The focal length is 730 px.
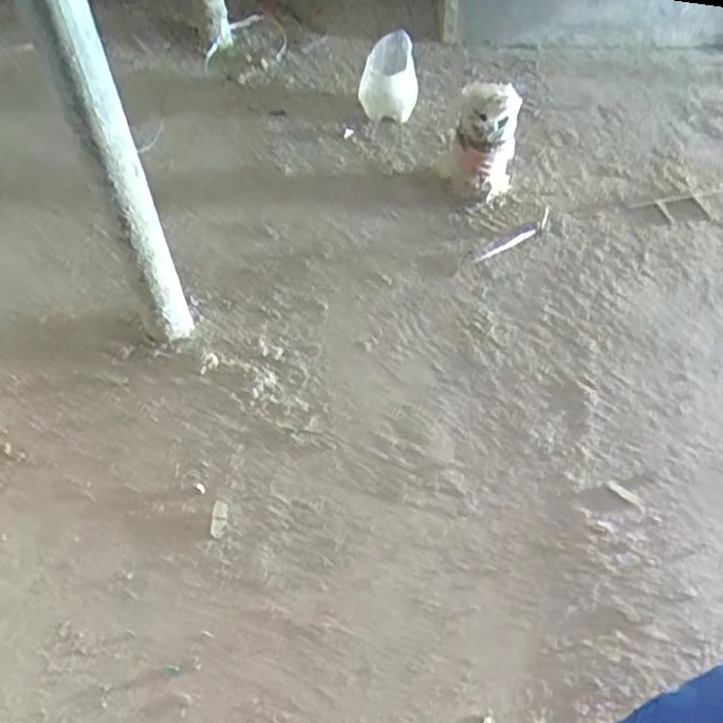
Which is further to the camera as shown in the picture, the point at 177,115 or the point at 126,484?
the point at 177,115

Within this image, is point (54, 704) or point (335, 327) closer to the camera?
point (54, 704)

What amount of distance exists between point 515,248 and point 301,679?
0.526m

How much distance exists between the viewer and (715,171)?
3.003 feet

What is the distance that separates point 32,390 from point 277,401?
0.250 m

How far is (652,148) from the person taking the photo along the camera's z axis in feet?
3.068

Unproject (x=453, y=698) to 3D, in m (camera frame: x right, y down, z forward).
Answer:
(0.071, 0.258, 0.562)

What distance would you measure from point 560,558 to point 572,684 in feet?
0.336

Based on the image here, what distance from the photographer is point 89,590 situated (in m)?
0.613

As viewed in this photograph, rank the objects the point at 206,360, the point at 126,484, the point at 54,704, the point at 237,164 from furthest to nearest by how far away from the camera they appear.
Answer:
the point at 237,164 → the point at 206,360 → the point at 126,484 → the point at 54,704

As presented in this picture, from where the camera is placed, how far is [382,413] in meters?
0.720

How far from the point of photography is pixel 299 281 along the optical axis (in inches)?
32.99

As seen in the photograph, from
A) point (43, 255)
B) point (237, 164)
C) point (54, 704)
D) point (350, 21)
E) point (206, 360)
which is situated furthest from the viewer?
point (350, 21)

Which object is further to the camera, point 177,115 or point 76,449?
point 177,115

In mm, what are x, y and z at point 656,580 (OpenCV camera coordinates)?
(248, 184, 616)

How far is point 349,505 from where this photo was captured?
2.176 ft

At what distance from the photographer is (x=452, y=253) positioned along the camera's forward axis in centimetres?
85.0

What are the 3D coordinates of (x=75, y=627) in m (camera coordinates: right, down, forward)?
(-0.232, 0.215, 0.594)

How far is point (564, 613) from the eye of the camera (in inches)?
23.73

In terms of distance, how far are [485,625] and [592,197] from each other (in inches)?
21.82

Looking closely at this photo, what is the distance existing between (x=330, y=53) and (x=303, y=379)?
619mm

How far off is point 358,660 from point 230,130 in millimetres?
724

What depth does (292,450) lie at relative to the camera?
69.9cm
